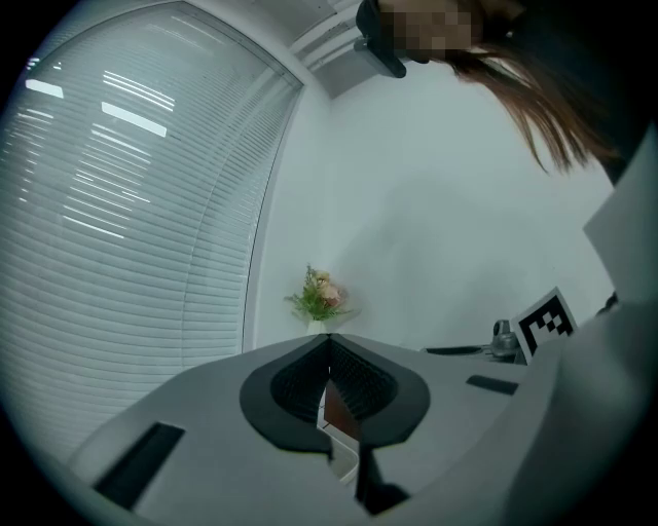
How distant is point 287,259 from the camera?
0.51m

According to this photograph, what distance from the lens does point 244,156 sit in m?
0.43

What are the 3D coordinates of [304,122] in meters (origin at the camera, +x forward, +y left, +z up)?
(0.665, 0.128, 0.744)

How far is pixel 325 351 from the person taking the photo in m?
0.09

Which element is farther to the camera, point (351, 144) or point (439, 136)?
point (351, 144)

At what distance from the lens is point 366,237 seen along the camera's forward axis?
0.56 meters

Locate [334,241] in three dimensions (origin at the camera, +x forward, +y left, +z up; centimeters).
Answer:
(63.6, -2.5, 7.9)

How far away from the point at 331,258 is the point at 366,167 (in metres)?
0.44

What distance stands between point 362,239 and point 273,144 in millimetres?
526

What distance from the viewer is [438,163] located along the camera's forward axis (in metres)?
0.44

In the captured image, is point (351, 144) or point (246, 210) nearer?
point (246, 210)

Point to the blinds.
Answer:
(133, 226)

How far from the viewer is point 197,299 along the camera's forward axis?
0.31 meters

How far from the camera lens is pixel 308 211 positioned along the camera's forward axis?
62.2cm

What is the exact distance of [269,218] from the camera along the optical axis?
18.55 inches

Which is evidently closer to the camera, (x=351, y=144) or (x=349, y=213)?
(x=349, y=213)

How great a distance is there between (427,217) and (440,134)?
15.67 inches

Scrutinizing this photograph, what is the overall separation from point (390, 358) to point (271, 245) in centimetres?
46.3
